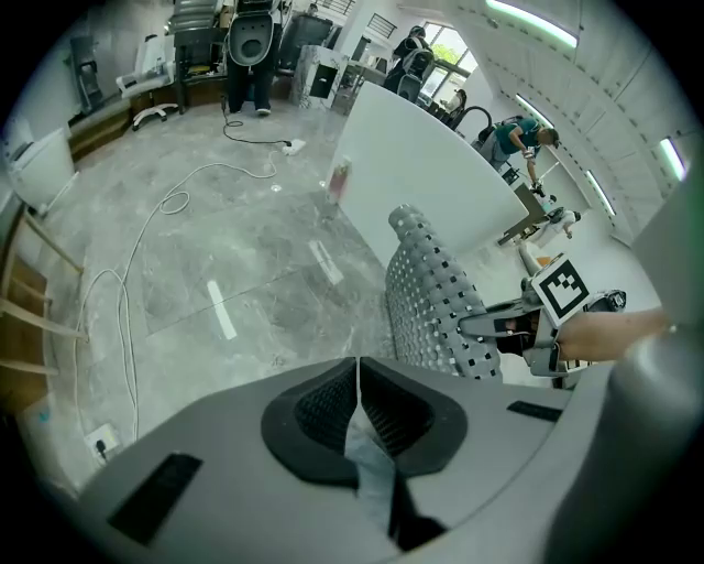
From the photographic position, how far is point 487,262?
1419 millimetres

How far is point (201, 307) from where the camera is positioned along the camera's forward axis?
16.72 inches

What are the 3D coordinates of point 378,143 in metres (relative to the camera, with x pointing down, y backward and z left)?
(-0.517, -0.523, -0.089)

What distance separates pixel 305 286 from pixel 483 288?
4.435ft

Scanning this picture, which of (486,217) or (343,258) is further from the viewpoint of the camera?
(343,258)

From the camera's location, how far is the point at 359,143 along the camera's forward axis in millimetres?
583

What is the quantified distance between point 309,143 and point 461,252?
1.307 m

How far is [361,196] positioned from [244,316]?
2.214 feet

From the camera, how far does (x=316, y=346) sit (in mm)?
528

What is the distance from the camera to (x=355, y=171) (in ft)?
2.190

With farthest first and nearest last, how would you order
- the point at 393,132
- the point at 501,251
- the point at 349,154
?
the point at 501,251, the point at 349,154, the point at 393,132

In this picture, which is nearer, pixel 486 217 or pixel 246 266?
pixel 486 217

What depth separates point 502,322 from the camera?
18.4cm

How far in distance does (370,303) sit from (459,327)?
0.443 metres

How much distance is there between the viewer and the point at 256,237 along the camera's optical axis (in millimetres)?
599

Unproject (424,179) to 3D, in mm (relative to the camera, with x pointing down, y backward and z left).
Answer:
(-332, -474, -226)

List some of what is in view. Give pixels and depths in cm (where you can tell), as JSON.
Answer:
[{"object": "mat", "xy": [435, 292]}, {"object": "tub wall", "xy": [429, 177], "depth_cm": 45.8}]

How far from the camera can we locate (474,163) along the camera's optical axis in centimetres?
34.3
